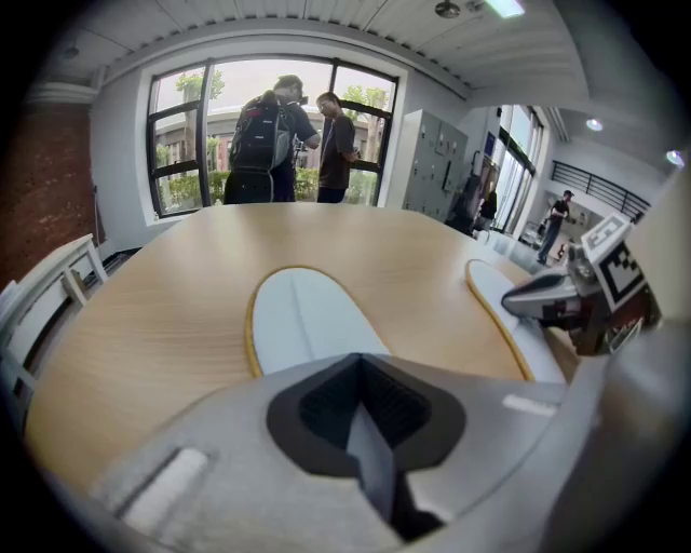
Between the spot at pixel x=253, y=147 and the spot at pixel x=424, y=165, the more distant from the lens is the spot at pixel x=424, y=165.
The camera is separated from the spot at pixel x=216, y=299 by 0.14m.
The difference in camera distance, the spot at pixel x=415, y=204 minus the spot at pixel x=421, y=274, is 1.68m.
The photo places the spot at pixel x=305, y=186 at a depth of 2.10m.
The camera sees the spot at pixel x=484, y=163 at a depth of 1.96m.
